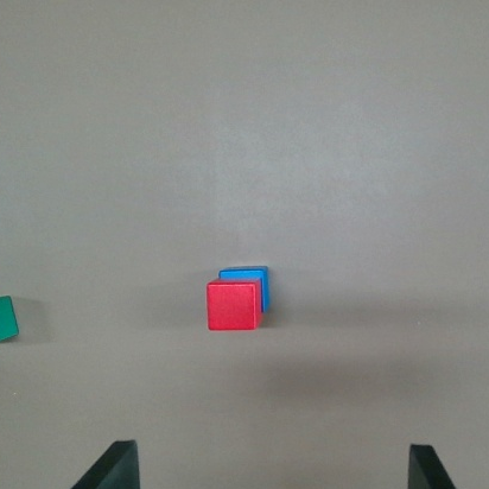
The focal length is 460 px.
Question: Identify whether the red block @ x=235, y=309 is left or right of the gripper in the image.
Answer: Left

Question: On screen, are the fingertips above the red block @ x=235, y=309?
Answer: No

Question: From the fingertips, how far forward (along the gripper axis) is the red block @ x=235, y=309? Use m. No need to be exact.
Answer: 0.30 meters

